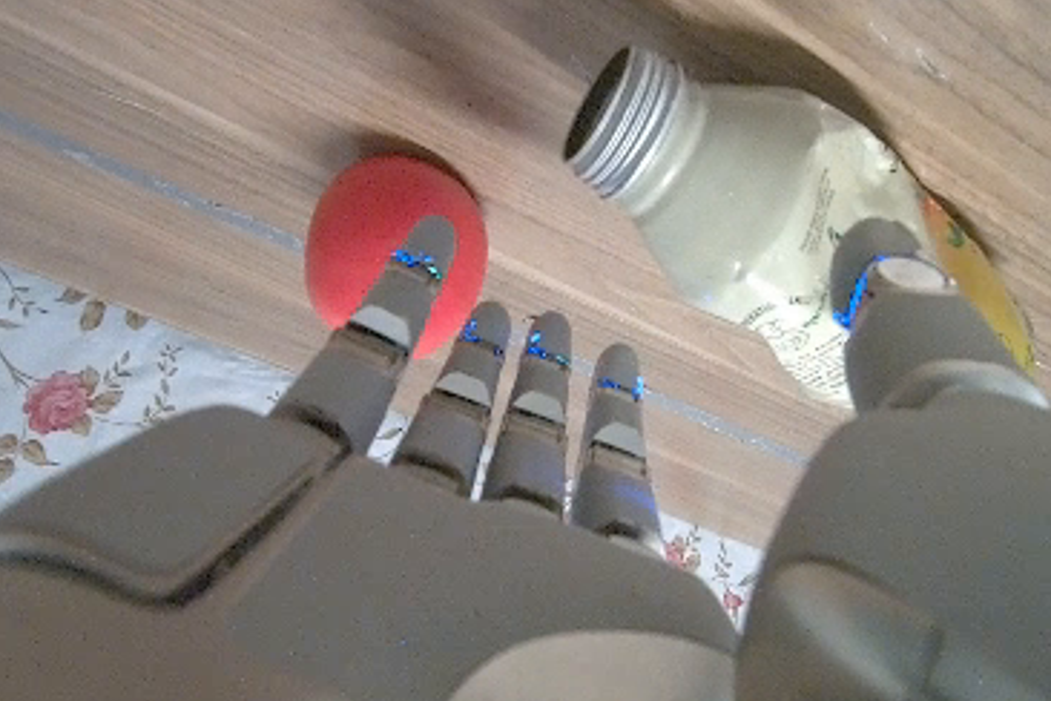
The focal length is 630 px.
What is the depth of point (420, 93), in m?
0.236
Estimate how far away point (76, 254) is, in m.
0.458
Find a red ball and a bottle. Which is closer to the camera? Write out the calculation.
Red ball: at (389, 188), depth ≈ 24.6 cm
Bottle: at (739, 168), depth ≈ 14.9 cm
Compare the depths: 14.9 < 24.6
Closer: bottle
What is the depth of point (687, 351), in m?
0.360
